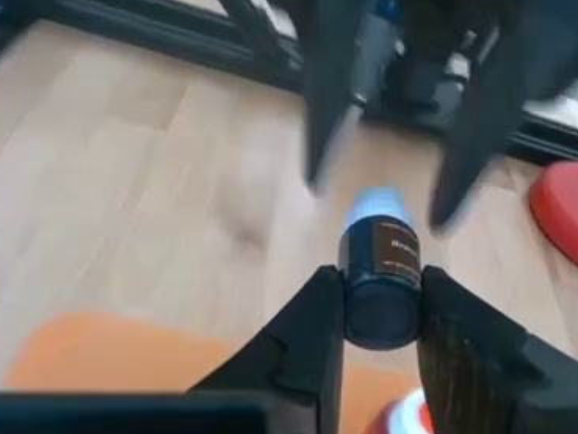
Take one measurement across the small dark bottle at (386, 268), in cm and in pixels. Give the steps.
Physical span ≈ 1.6 cm
Opposite edges: (344, 271), (420, 266)
Span in the image = √((420 - 344)² + (271 - 266)²) = 76 px
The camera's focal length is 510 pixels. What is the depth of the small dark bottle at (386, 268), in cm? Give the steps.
Depth = focal length × physical span / span in the image = 510 × 1.6 / 76 = 10.7 cm
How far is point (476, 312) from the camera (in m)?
0.08
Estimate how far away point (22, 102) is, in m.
0.37
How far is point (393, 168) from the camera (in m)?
0.46
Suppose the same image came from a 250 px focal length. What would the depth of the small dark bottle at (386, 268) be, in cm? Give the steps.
Depth = focal length × physical span / span in the image = 250 × 1.6 / 76 = 5.3 cm
